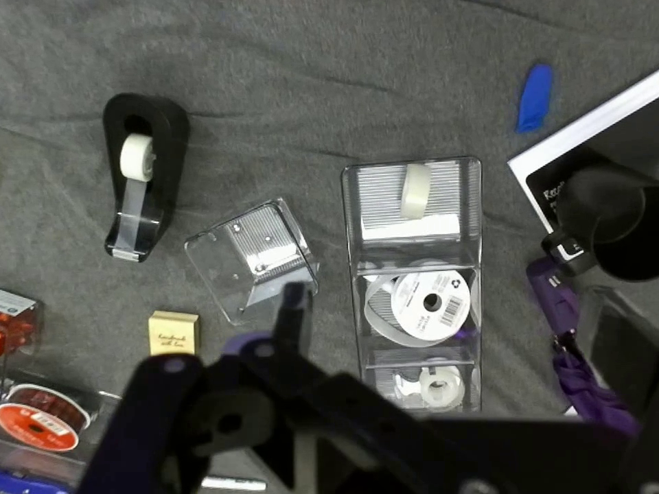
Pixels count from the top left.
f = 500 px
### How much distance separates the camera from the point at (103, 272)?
60.1 centimetres

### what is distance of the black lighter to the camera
Not found

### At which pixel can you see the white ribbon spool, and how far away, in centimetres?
(431, 303), 54.0 centimetres

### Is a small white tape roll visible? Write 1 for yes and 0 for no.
1

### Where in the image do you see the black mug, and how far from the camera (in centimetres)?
(631, 226), 45.7 centimetres

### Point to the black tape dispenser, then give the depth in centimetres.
(143, 171), 48.7 centimetres

